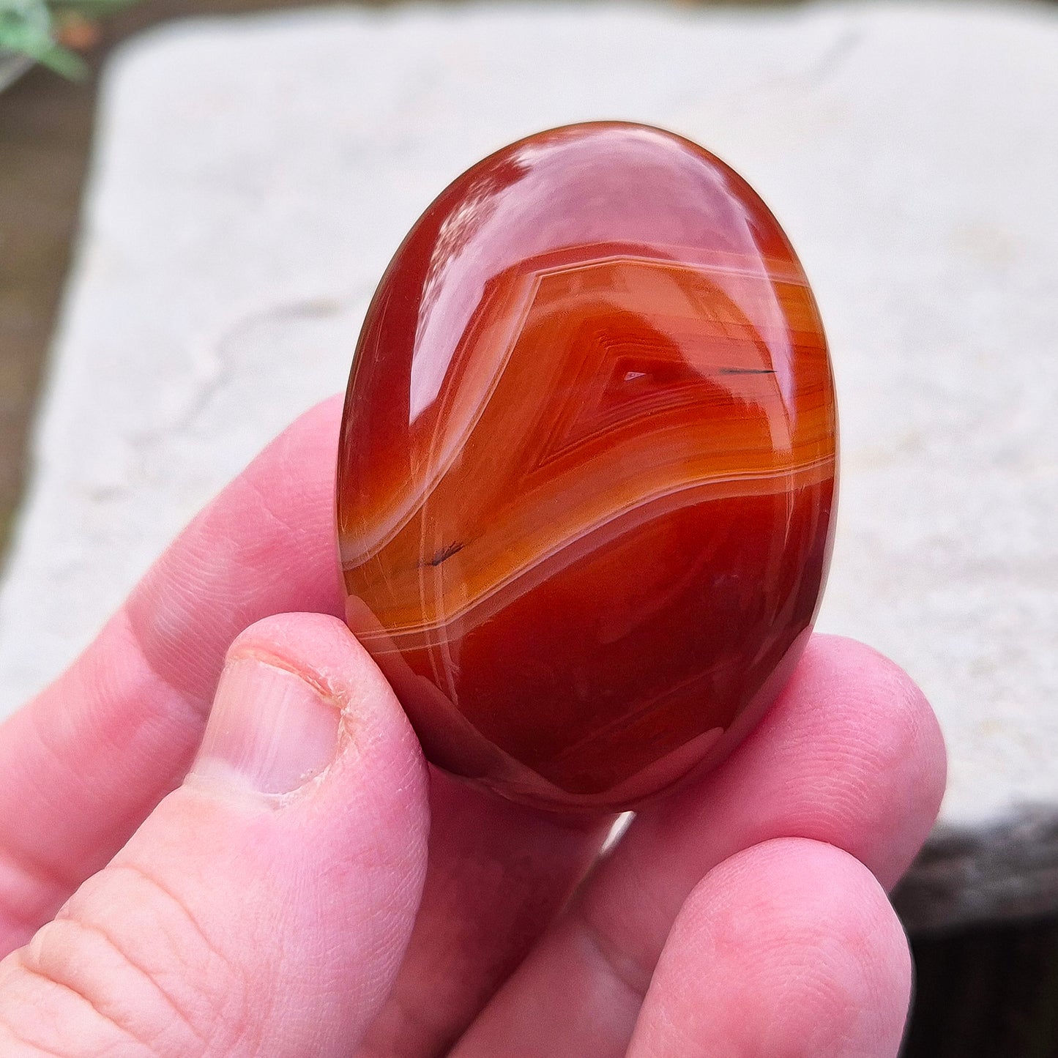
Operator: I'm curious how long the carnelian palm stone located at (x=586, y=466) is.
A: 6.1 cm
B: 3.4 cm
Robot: A
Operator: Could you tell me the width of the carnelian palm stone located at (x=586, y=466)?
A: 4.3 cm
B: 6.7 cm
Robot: A
